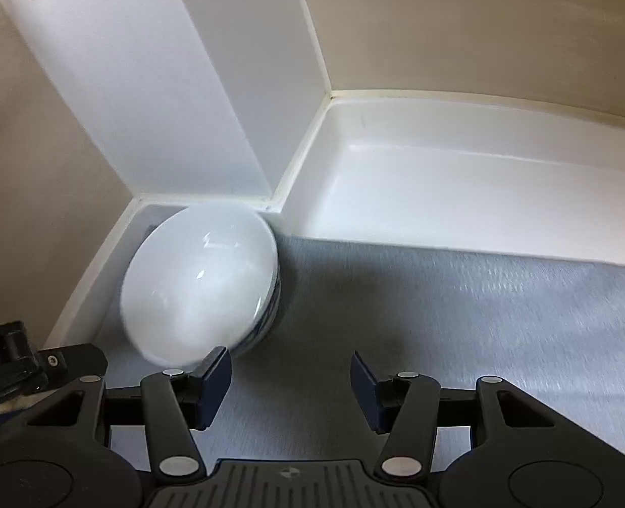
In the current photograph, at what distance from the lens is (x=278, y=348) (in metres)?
0.244

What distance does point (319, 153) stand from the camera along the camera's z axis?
1.001 ft

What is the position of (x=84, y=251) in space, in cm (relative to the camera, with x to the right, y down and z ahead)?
(-18.0, -0.4, 26.1)

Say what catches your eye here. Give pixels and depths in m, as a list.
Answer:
- white ledge [497,182]: 0.283 m
- grey mat [471,313]: 0.223 m

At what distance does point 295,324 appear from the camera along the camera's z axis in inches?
9.86

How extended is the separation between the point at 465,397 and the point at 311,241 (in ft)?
0.669

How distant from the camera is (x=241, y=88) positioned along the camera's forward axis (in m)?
0.208

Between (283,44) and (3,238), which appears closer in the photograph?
(3,238)

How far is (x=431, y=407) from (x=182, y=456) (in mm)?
55

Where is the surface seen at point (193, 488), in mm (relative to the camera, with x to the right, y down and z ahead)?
(-18, 37, 49)

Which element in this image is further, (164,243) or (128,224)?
(128,224)

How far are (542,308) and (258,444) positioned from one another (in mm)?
200

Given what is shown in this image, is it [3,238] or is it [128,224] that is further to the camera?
[128,224]

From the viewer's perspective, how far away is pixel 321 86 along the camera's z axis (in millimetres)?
311

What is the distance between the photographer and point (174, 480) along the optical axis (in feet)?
0.166

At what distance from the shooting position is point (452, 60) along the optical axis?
0.269 meters

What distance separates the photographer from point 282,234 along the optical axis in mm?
284

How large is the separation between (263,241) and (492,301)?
0.150 metres
